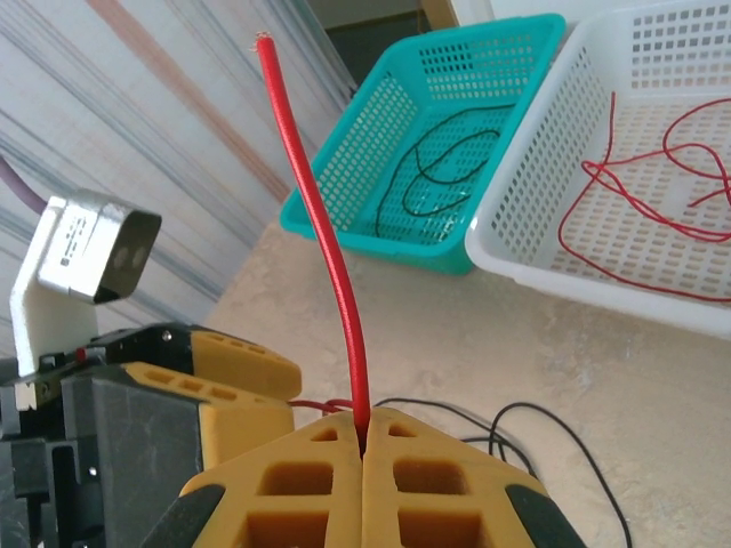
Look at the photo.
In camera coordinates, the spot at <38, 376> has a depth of 17 centimeters.
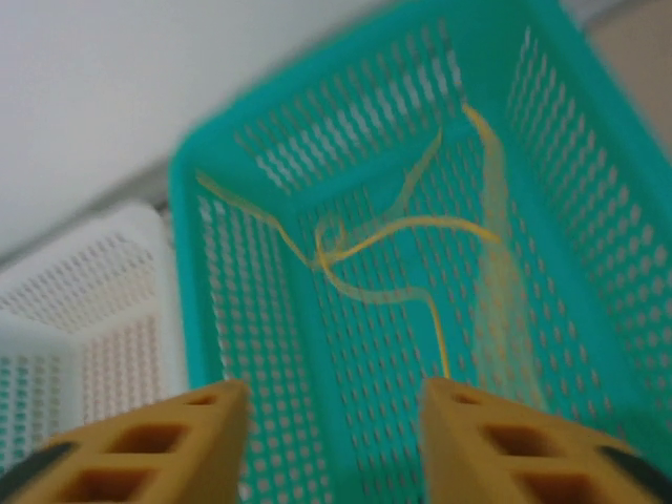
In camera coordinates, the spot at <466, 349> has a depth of 28 centimeters.
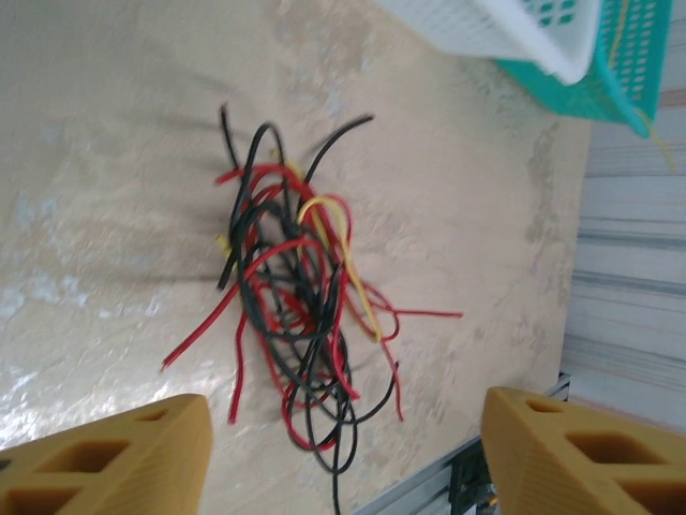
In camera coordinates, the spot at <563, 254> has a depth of 64 centimeters.
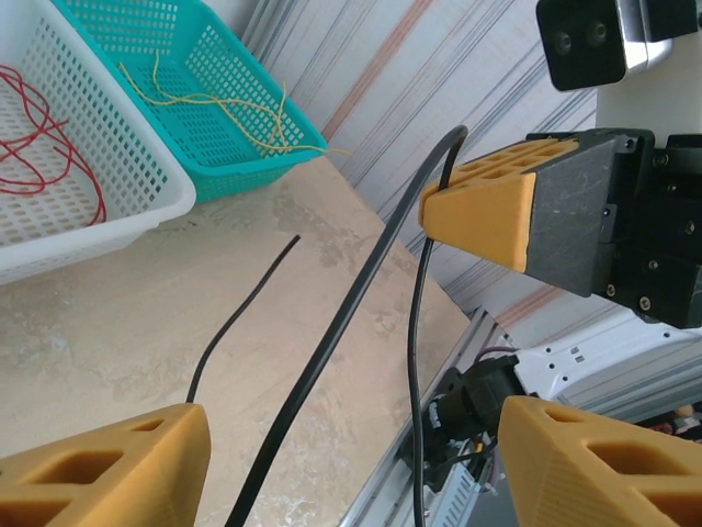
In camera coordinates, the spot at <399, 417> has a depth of 56 centimeters.
